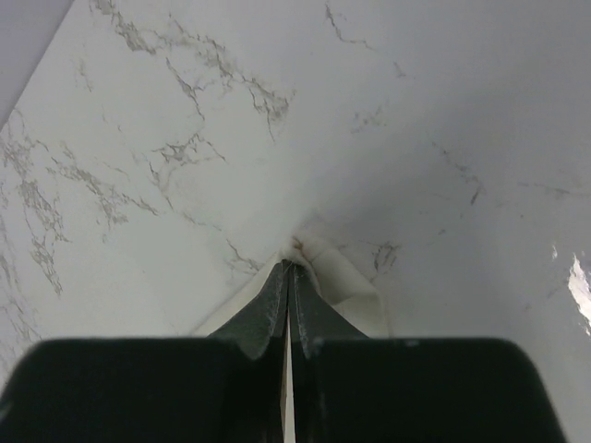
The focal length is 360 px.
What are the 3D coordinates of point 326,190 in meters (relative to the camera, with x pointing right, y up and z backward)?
(0.013, 0.012, -0.142)

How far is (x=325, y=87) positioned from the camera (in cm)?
13.5

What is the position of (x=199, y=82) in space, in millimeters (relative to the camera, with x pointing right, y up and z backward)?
(-43, 65, -166)

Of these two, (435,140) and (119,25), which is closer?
(435,140)

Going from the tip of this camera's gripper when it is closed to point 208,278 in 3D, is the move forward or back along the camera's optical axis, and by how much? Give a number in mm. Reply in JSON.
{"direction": "forward", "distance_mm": 36}

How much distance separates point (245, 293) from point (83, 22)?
18.0 cm

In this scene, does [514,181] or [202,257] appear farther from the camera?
[202,257]

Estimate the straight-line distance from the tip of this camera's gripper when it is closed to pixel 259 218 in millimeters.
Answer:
29

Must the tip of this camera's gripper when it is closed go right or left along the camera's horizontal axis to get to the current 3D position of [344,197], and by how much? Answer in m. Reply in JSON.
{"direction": "right", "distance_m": 0.021}

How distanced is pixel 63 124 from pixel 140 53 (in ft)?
0.295

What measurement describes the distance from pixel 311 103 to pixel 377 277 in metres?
0.071

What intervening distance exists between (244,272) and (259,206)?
3.4cm

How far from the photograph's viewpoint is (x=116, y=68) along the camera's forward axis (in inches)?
7.69

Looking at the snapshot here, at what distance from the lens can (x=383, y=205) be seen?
0.131m

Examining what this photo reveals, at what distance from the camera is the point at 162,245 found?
0.656ft

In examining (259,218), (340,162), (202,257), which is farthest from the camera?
(202,257)

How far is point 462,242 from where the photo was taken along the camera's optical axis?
0.391ft

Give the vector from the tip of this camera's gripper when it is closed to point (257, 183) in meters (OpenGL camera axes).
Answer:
(-0.014, 0.038, -0.010)

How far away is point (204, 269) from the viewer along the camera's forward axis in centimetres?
18.6

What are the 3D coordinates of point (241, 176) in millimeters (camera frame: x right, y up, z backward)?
(-24, 21, -163)

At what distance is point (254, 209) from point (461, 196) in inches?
3.35

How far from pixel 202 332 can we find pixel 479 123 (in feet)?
0.536

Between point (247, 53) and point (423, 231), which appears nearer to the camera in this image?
point (423, 231)

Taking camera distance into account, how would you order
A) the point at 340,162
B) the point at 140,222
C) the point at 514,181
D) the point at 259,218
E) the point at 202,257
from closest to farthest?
1. the point at 514,181
2. the point at 340,162
3. the point at 259,218
4. the point at 202,257
5. the point at 140,222

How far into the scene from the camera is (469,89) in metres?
0.110

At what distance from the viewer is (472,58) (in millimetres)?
109

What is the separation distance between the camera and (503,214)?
111 mm
